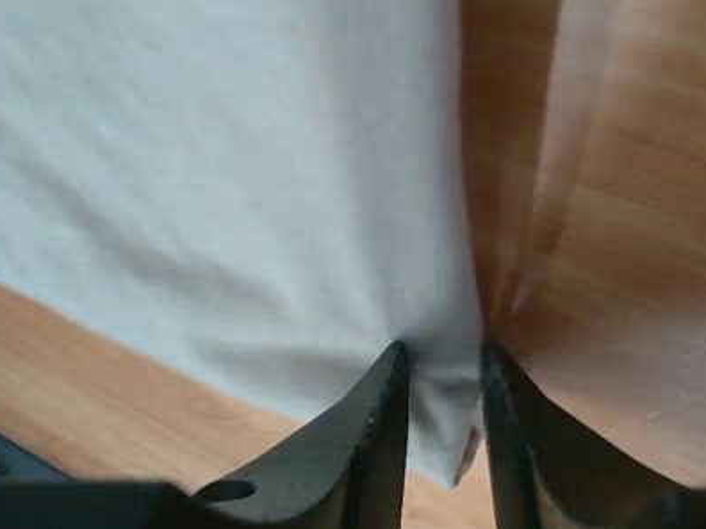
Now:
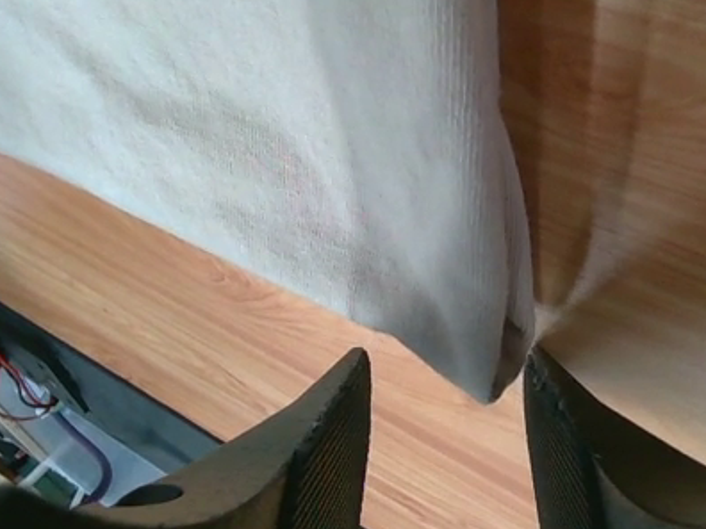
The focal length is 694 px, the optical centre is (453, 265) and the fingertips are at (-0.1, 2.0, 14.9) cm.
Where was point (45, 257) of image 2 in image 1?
out of view
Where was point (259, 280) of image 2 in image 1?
[230, 402]
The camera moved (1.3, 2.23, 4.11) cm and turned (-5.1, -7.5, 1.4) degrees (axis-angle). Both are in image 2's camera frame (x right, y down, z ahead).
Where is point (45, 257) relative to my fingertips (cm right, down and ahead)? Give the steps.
Same point in image 1: out of view, so can't triangulate
Depth ≈ 29.3 cm
Right of the camera ≈ -17.5 cm
Down from the camera ≈ -0.4 cm
Offset = (right, down, depth) − fingertips = (-17.5, -0.4, 29.3) − (-0.1, 2.0, 14.9) = (-17.4, -2.4, 14.4) cm
Between the fingers? no
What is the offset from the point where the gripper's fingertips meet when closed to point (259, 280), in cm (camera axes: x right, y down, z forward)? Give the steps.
Same point in image 1: (230, 402)
Lens distortion: small
Corrected for the turn = (230, 402) rotated by (5.1, 7.5, -1.4) degrees = (332, 339)
Parallax in x = 332 − 259 = 73 px
Pixels from centre = 332 − 453 = -121 px
Depth = (focal length × move right − pixels from centre × move ahead) / parallax = (694 × 1.3 − (-121) × 4.11) / 73 = (902.2 − (-497.31)) / 73 = 1399.51 / 73 = 19.2 cm
Right of the camera = (x − centre x) × depth / focal length = (259 − 453) × 19.2 / 694 = -5.4 cm
Down from the camera = (y − centre y) × depth / focal length = (280 − 265) × 19.2 / 694 = 0.4 cm
Offset = (right, down, depth) − fingertips = (-5.4, 0.4, 19.2) − (-0.1, 2.0, 14.9) = (-5.3, -1.6, 4.3) cm
Between the fingers? no
